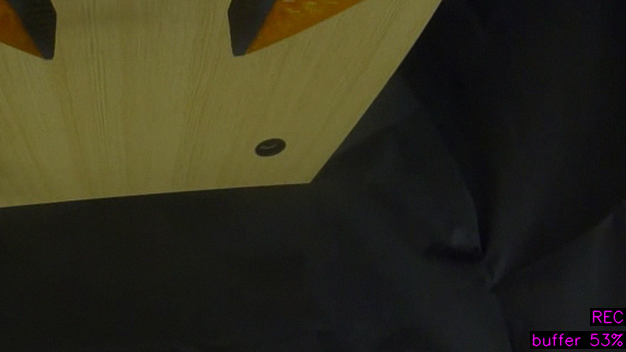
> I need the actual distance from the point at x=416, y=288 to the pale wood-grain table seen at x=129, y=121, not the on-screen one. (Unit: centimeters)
Around 51.8 cm.
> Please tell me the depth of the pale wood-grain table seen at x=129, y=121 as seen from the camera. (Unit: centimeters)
Around 45.3 cm.
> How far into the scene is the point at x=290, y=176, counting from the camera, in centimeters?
Around 71.0 cm.
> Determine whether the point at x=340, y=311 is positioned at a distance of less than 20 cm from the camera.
No.
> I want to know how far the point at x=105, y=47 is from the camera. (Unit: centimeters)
Around 34.0 cm.
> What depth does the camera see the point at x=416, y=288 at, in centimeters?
Around 56.8 cm.
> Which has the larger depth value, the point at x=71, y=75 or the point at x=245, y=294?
The point at x=245, y=294.
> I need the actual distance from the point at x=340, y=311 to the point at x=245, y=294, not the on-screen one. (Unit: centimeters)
Around 15.4 cm.
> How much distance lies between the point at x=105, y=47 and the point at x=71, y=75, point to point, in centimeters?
Around 6.3 cm.
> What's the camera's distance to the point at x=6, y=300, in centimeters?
Around 36.8 cm.
